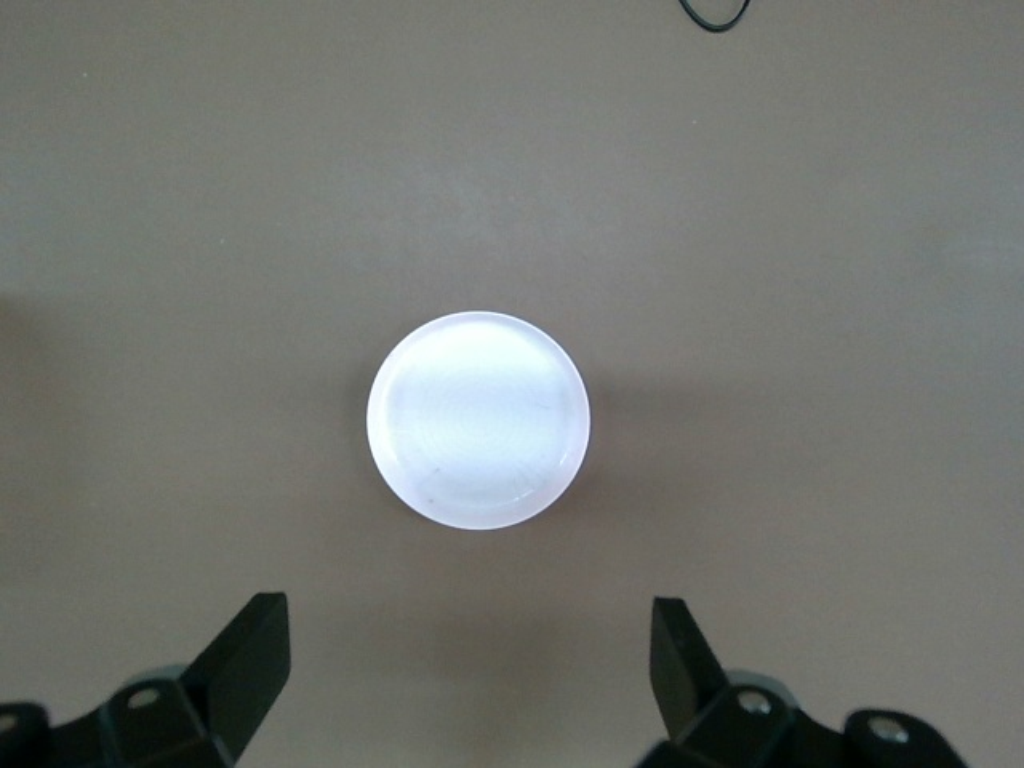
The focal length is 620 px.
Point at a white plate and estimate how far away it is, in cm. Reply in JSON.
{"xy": [477, 415], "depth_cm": 52.7}
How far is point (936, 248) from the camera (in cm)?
52.0
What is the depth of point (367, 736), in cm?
57.2
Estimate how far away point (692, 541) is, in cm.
55.2
